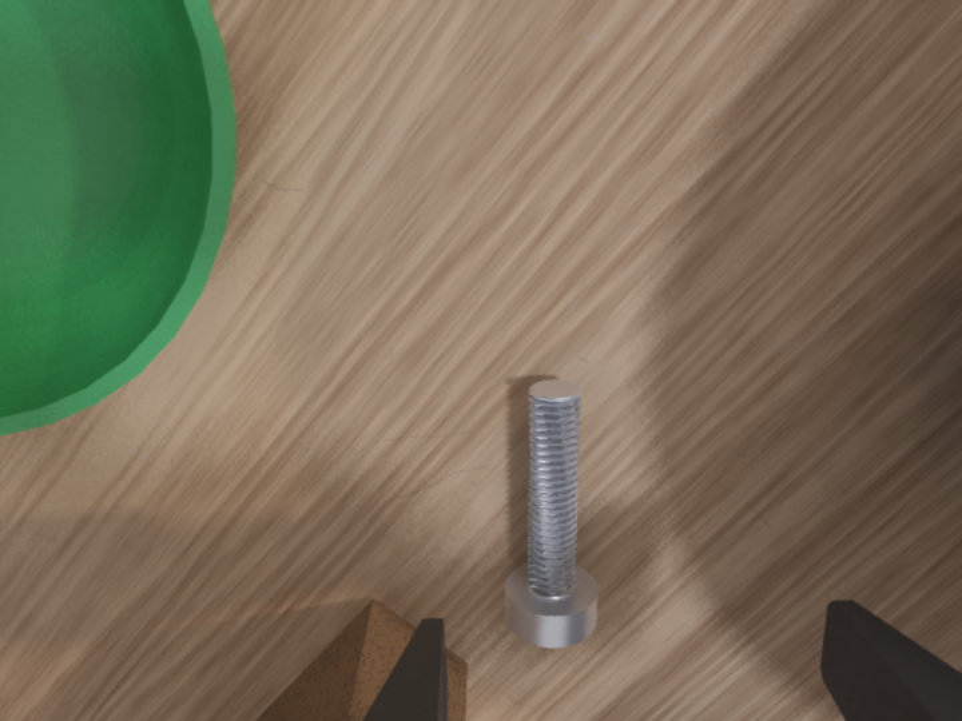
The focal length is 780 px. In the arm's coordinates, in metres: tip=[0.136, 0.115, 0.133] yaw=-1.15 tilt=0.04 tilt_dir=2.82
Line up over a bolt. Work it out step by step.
Bolt: pixel (552, 578)
Going straight down, the gripper lands at: (593, 485)
Error right in the image ≈ -0.010 m
Error up in the image ≈ -0.012 m
Image right, in the arm's axes = (cos(yaw), sin(yaw)) = (cos(-1.15), sin(-1.15)) = (0.408, -0.913)
Image up, in the arm's axes = (-sin(yaw), cos(yaw)) = (0.913, 0.408)
Move = error right * image right + error up * image up = -0.010 * (0.408, -0.913) + (-0.012) * (0.913, 0.408) = (-0.015, 0.004) m
Goal = tip + move = (0.136, 0.115) + (-0.015, 0.004) = (0.121, 0.119) m
Distance to move = sqrt((-0.015)^2 + 0.004^2) = 0.016 m
Lined up to begin with (within 0.02 m)? 0.016 < 0.02, so yes
